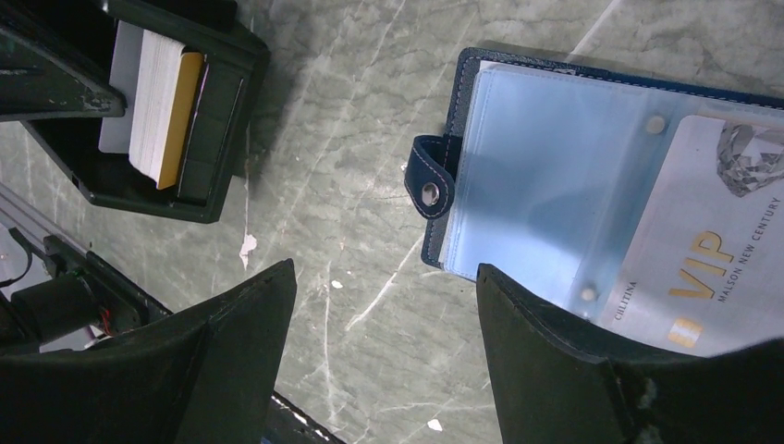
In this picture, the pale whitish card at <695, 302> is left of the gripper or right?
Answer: Right, no doubt.
